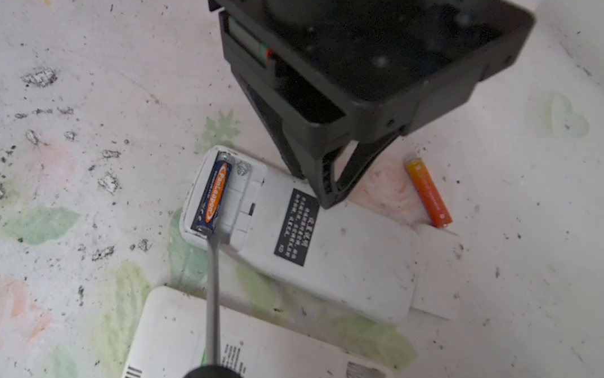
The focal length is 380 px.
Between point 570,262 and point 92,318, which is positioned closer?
point 92,318

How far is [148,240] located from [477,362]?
205 millimetres

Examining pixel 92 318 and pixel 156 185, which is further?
pixel 156 185

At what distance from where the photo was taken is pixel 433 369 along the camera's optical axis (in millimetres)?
238

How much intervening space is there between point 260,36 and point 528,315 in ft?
0.786

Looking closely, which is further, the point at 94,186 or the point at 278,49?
the point at 94,186

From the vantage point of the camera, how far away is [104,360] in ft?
0.548

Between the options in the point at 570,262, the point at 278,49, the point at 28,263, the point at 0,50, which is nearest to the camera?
the point at 278,49

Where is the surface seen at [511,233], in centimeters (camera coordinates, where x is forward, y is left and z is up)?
(28.7, -13.1, -2.9)

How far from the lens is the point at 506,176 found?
299 millimetres

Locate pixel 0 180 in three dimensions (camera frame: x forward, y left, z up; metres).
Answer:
(0.169, 0.157, 0.005)

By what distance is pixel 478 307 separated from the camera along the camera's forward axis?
26.1 centimetres

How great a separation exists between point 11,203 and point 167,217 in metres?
0.082

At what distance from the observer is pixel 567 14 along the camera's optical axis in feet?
1.207

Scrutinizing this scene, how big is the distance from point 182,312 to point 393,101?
126mm

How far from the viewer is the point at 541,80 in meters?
0.337

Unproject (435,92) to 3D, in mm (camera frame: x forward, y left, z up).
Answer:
(123, -36, 25)

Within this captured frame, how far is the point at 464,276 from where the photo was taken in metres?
0.265

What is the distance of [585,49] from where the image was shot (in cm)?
36.4

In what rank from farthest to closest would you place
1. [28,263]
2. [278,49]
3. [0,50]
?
1. [0,50]
2. [28,263]
3. [278,49]

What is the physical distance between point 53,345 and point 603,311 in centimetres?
34.1

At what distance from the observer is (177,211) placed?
20.1cm

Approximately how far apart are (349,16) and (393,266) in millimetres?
145
